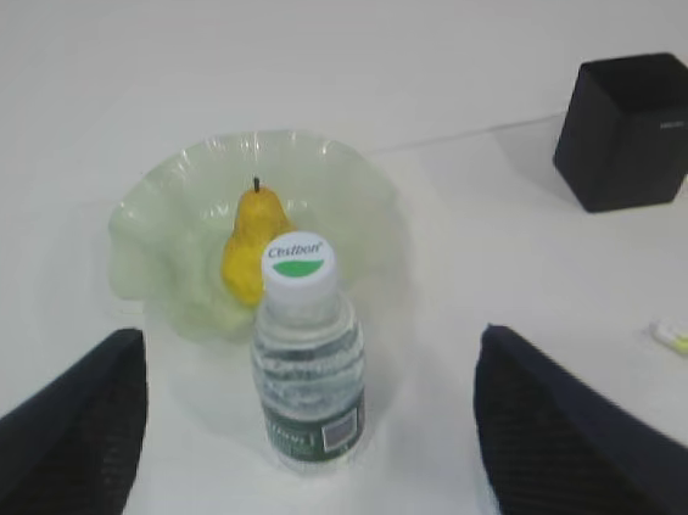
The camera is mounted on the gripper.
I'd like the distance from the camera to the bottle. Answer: Maybe 279 mm.
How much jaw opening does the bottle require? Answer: 54 mm wide.
